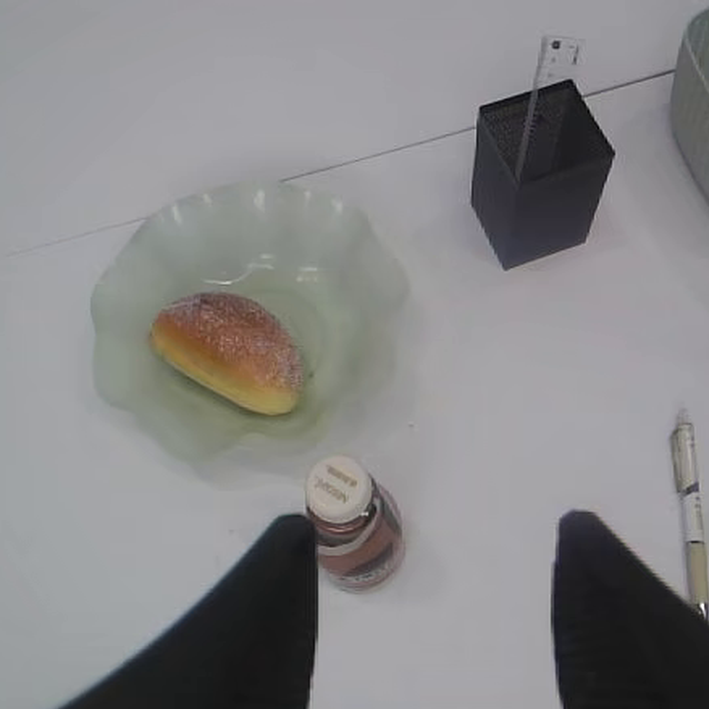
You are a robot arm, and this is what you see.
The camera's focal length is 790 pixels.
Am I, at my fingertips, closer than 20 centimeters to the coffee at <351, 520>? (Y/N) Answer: N
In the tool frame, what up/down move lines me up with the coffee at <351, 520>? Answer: 14.1 centimeters down
